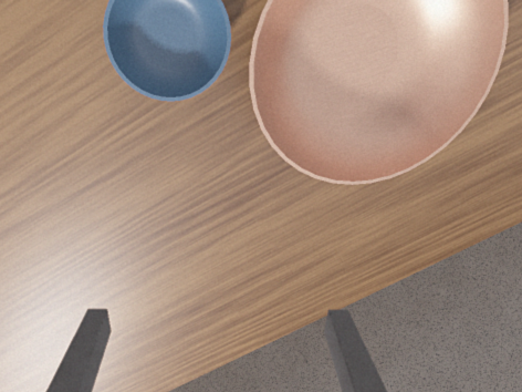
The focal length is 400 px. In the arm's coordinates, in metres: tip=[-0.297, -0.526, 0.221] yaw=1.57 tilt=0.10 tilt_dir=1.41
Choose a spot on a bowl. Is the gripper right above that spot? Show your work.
Bowl: at (167, 44)
Going straight down, the gripper lands at: (191, 103)
Gap right in the image ~ -0.018 m
Gap up in the image ~ 0.048 m
Image right, in the arm's axes = (cos(yaw), sin(yaw)) = (cos(1.57), sin(1.57)) = (0.001, 1.000)
Image up, in the arm's axes = (-sin(yaw), cos(yaw)) = (-1.000, 0.001)
Move = gap right * image right + gap up * image up = -0.018 * (0.001, 1.000) + 0.048 * (-1.000, 0.001) = (-0.048, -0.018) m
Target = tip + move = (-0.297, -0.526) + (-0.048, -0.018) = (-0.345, -0.544) m
Length of the move = sqrt((-0.048)**2 + (-0.018)**2) = 0.051 m
Lined up (within 0.02 m)? 0.051 >= 0.02, so no
